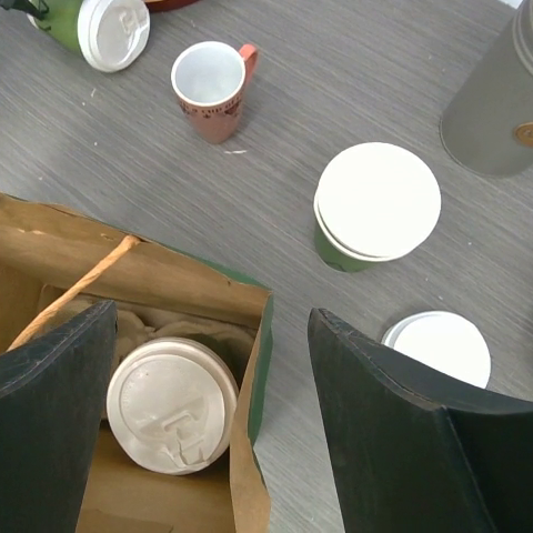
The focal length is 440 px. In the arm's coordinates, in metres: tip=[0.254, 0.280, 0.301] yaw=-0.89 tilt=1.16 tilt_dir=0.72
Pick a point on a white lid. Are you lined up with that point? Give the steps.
White lid: pixel (173, 393)
Going straight down, the gripper lands at: (241, 365)
Offset right in the image ≈ -0.039 m
Offset up in the image ≈ -0.025 m
Image right, in the arm's axes = (cos(yaw), sin(yaw)) = (cos(-0.89), sin(-0.89)) = (0.629, -0.777)
Image up, in the arm's axes = (-sin(yaw), cos(yaw)) = (0.777, 0.629)
Move = offset right × image right + offset up × image up = -0.039 × (0.629, -0.777) + (-0.025) × (0.777, 0.629) = (-0.044, 0.015) m
Target = tip + move = (0.254, 0.280) + (-0.044, 0.015) = (0.210, 0.295) m
Distance to move = √((-0.044)² + 0.015²) = 0.046 m
Lined up (within 0.02 m)? 0.046 ≥ 0.02, so no
